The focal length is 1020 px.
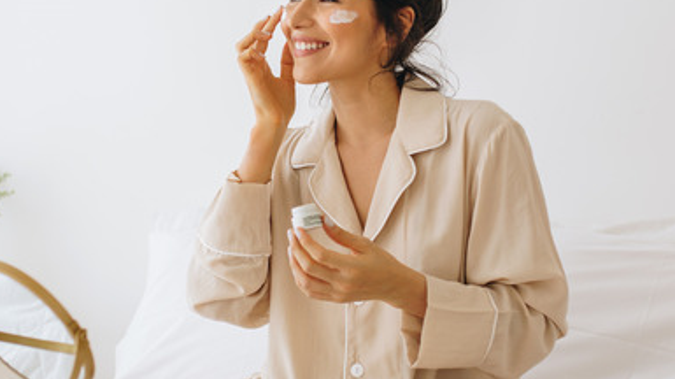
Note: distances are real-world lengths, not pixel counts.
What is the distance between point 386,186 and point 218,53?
126cm

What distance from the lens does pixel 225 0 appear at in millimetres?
2653

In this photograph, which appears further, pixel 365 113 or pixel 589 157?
pixel 589 157

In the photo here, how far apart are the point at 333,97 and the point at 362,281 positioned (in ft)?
1.51

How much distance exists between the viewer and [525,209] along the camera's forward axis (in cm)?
144

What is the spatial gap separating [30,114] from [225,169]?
26.8 inches

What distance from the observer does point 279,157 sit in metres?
1.65

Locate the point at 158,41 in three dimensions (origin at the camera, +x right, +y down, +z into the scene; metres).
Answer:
(-0.49, -0.40, 2.73)

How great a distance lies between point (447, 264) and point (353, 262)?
0.85 ft

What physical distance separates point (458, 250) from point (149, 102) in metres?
1.47

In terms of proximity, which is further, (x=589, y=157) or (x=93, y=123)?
(x=93, y=123)

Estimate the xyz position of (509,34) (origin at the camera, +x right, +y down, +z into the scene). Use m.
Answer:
(0.39, -0.35, 2.31)

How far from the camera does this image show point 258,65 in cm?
159

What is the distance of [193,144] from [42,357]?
1711 millimetres

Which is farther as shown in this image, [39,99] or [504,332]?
[39,99]

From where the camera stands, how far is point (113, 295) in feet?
9.26

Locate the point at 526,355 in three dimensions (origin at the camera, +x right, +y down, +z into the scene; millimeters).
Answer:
(259, 227, 1428)

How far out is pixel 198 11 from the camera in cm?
268

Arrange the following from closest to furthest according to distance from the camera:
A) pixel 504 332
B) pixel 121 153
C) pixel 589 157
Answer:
1. pixel 504 332
2. pixel 589 157
3. pixel 121 153

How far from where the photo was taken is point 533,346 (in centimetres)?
143

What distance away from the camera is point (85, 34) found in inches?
112

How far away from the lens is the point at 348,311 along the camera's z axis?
1.48m

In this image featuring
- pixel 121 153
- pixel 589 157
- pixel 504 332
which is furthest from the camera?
pixel 121 153
